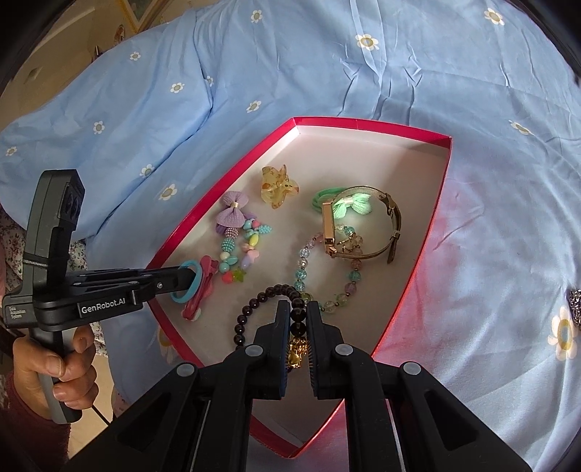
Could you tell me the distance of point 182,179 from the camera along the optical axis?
396mm

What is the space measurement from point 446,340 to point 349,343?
0.197 feet

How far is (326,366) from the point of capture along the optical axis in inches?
2.83

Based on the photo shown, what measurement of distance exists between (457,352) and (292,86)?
562mm

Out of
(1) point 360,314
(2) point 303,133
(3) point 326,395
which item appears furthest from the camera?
(2) point 303,133

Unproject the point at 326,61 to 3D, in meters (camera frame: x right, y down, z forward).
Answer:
(0.068, -0.408, 0.354)

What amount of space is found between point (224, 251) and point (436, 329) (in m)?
0.179

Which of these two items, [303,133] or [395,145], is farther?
[303,133]

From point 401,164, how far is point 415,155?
0.023 metres

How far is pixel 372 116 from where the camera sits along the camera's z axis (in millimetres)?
309

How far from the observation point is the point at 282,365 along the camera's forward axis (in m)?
0.073

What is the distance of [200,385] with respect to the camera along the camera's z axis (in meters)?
0.060

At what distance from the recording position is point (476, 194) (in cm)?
15.6

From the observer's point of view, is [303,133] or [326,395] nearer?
[326,395]

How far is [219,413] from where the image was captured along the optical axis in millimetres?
45

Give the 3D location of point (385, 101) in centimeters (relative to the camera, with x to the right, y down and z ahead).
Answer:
(15.8, -25.9, 30.7)

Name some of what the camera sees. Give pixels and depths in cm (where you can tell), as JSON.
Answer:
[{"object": "clear bead bracelet", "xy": [327, 287]}, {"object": "red hair clip", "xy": [201, 292], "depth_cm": 17.2}]

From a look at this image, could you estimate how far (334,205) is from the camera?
6.68 inches
